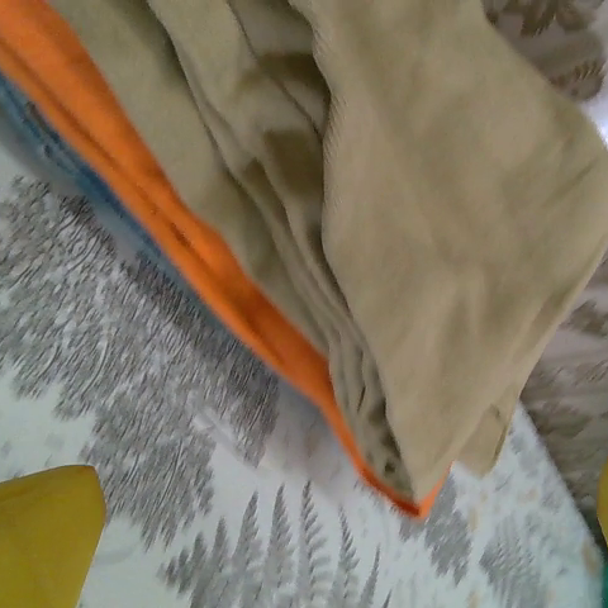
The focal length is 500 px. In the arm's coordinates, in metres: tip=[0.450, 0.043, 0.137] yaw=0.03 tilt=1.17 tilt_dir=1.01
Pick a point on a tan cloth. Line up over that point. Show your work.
Tan cloth: pixel (435, 190)
Where the gripper would land: (57, 502)
Offset right in the picture ≈ 0.097 m
Offset up in the picture ≈ 0.135 m
Picture right, in the arm's axes = (cos(yaw), sin(yaw)) = (cos(0.03), sin(0.03)) = (1.000, 0.030)
Picture up, in the arm's axes = (-sin(yaw), cos(yaw)) = (-0.030, 1.000)
Move = offset right × picture right + offset up × picture up = 0.097 × (1.000, 0.030) + 0.135 × (-0.030, 1.000) = (0.093, 0.138) m
New position = tip + move = (0.450, 0.043) + (0.093, 0.138) = (0.543, 0.181) m
Distance to move = √(0.093² + 0.138²) = 0.166 m
Lined up already (within 0.02 m)? 0.166 ≥ 0.02, so no
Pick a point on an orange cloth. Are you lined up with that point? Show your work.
Orange cloth: pixel (181, 228)
Where the gripper would land: (57, 502)
Offset right in the picture ≈ 0.001 m
Offset up in the picture ≈ 0.086 m
Picture right, in the arm's axes = (cos(yaw), sin(yaw)) = (cos(0.03), sin(0.03)) = (1.000, 0.030)
Picture up, in the arm's axes = (-sin(yaw), cos(yaw)) = (-0.030, 1.000)
Move = offset right × picture right + offset up × picture up = 0.001 × (1.000, 0.030) + 0.086 × (-0.030, 1.000) = (-0.002, 0.086) m
New position = tip + move = (0.450, 0.043) + (-0.002, 0.086) = (0.448, 0.129) m
Distance to move = √((-0.002)² + 0.086²) = 0.086 m
Lined up (within 0.02 m)? 0.086 ≥ 0.02, so no
